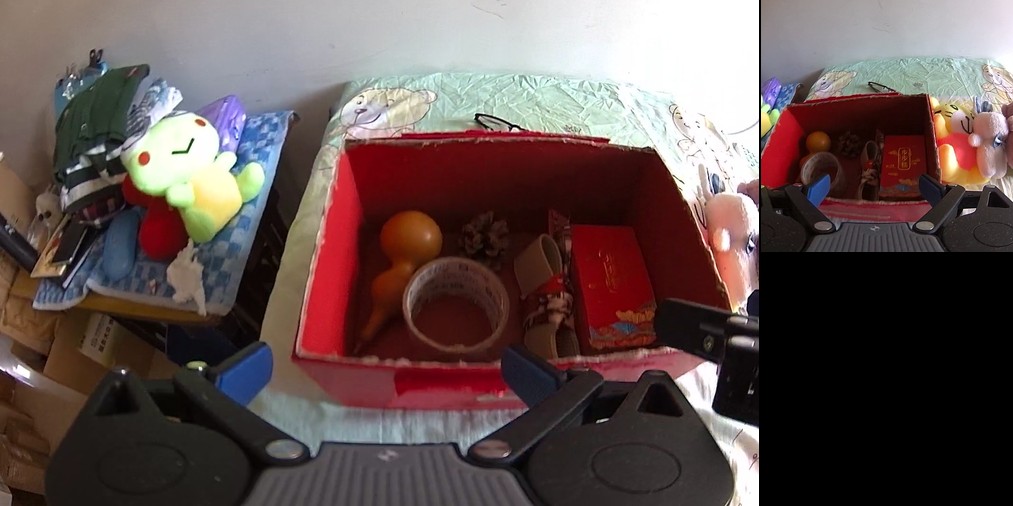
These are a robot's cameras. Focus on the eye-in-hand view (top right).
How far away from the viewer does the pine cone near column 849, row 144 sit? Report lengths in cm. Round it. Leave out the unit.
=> 34
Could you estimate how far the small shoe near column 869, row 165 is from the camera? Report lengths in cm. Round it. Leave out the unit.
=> 29
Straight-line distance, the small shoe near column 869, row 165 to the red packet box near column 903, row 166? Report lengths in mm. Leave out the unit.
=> 59
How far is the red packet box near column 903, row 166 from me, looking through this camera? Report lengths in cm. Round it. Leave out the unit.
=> 29
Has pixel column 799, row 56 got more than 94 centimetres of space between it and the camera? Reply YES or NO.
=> NO.
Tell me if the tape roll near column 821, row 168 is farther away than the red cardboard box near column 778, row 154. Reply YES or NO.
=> YES.
